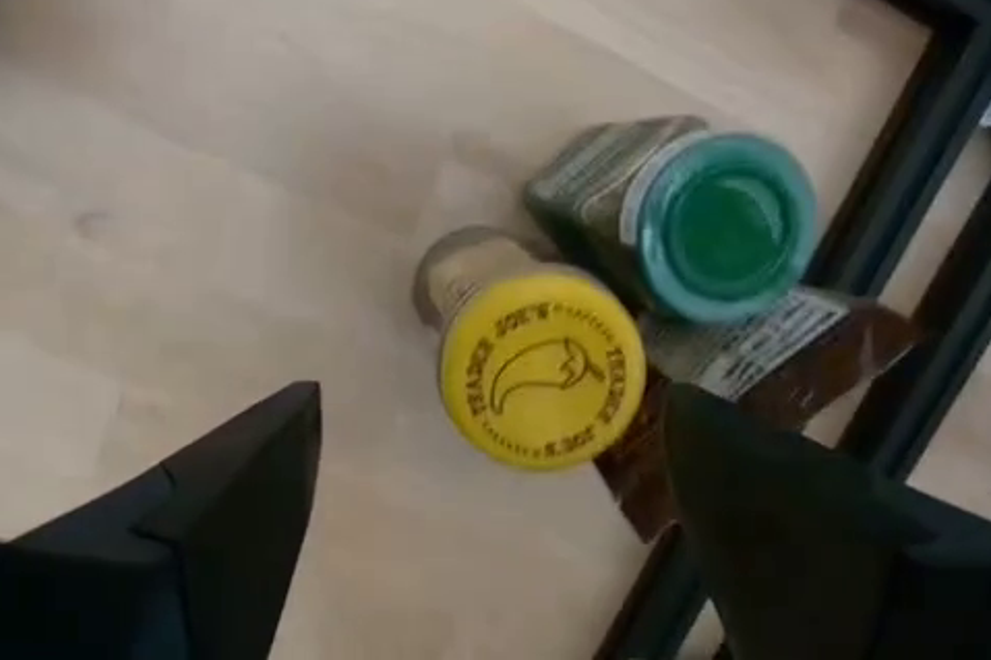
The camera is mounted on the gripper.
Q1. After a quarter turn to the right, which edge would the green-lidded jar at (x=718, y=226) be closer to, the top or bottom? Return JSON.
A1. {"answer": "bottom"}

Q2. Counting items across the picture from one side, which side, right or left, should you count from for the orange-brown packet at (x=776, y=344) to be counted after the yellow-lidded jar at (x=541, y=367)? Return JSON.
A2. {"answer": "left"}

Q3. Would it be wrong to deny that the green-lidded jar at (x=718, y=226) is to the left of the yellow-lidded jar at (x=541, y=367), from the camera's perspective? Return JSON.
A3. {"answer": "no"}

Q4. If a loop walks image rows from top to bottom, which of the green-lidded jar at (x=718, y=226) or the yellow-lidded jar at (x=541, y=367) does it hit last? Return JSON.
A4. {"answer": "the yellow-lidded jar"}

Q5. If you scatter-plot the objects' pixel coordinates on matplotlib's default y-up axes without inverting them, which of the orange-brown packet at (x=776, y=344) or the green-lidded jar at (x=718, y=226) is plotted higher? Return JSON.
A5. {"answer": "the orange-brown packet"}

